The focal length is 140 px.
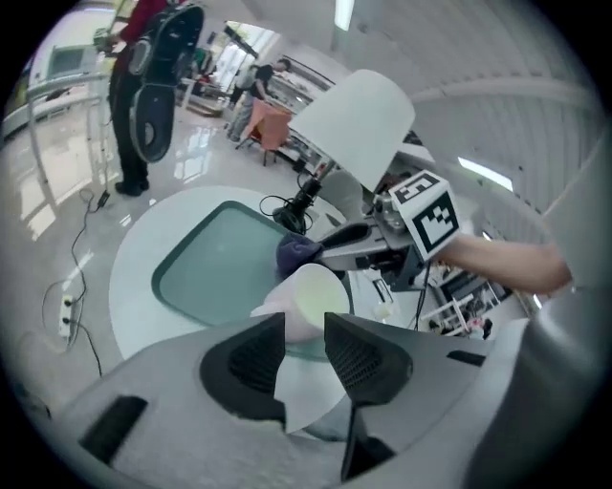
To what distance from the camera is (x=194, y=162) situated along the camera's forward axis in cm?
127.6

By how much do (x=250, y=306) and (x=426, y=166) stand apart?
6.029 m

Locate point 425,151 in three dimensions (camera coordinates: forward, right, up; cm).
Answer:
(320.8, 362.1, 280.8)

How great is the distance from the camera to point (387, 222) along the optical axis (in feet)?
0.539

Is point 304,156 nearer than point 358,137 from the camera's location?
No

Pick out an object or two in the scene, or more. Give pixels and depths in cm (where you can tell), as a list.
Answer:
- teal mat [207, 268]: 18.6 cm
- white table [134, 278]
- mug [316, 302]

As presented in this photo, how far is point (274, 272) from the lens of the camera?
0.256 m

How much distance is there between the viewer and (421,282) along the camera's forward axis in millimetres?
188

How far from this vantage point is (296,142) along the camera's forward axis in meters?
2.893

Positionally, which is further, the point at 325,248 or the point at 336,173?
the point at 336,173

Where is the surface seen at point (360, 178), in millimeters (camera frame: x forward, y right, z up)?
(210, 87, 104)

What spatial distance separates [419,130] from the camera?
2394mm

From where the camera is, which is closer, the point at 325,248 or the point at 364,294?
the point at 325,248

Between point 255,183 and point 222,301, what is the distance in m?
1.829

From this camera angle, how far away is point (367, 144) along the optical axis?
184mm

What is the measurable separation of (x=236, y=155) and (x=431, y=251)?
8.272 feet

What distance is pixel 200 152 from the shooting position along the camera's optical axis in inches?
56.55

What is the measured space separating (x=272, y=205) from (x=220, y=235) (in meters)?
0.182
